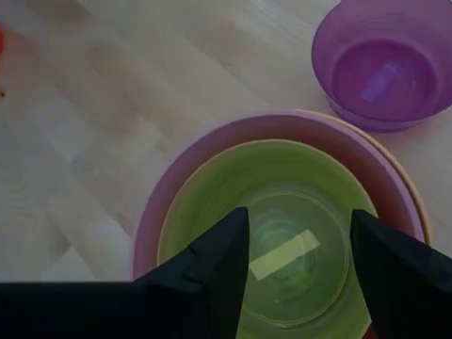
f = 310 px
- Would moving the gripper 2 inches in its pointing direction leave it still before the yellow-green bowl at (266, 231)?
- yes
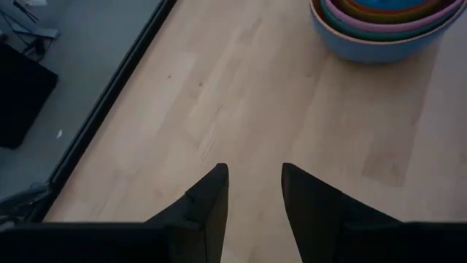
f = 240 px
- Would moving the gripper 9.9 inches in its pointing direction leave it still before the nested bowls at (387, 19)?
- no
